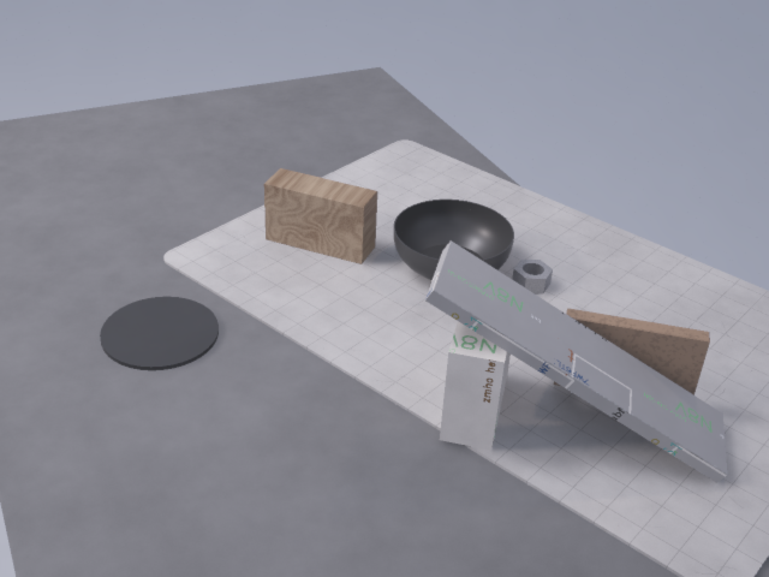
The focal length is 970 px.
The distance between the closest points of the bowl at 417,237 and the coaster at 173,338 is 18 cm.
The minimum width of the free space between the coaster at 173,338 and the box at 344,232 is 12 cm.
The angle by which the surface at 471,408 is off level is 90 deg.
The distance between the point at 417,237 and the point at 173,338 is 27 cm.
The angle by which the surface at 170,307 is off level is 0 deg.
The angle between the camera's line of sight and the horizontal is 35 deg.
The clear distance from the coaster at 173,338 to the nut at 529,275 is 28 cm.
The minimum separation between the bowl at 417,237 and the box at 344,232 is 2 cm.
